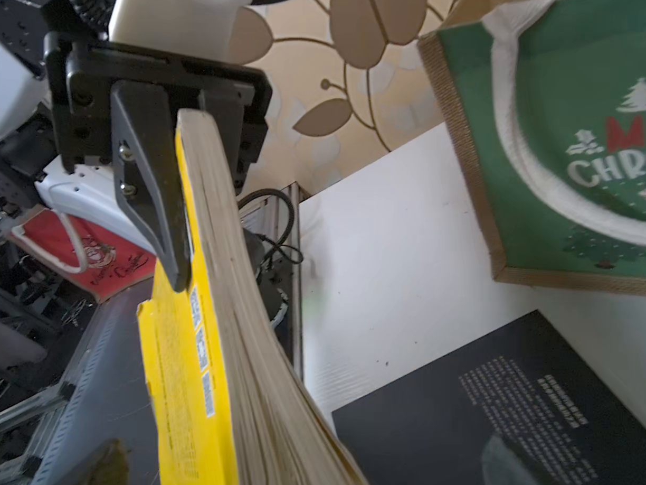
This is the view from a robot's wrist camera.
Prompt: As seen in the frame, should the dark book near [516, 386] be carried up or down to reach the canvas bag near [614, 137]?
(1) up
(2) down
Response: 1

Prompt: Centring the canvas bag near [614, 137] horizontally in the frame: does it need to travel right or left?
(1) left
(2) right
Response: 1

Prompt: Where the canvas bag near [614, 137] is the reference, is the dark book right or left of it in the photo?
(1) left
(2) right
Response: 1

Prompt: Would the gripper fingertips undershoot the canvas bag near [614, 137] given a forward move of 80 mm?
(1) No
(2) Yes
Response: 2

